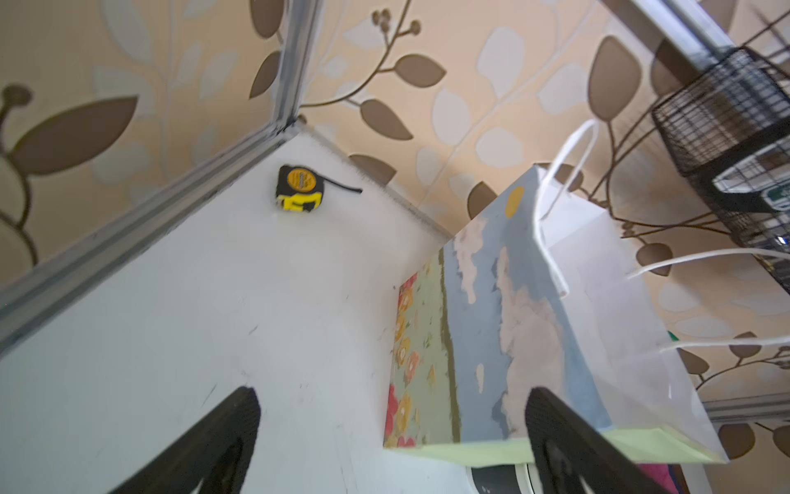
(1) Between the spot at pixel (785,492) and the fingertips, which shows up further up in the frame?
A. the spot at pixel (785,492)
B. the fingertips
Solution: B. the fingertips
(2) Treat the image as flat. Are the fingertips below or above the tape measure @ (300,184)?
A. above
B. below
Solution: B. below
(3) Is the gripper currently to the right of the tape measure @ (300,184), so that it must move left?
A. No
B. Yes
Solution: B. Yes
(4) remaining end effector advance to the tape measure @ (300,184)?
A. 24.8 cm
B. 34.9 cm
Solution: B. 34.9 cm
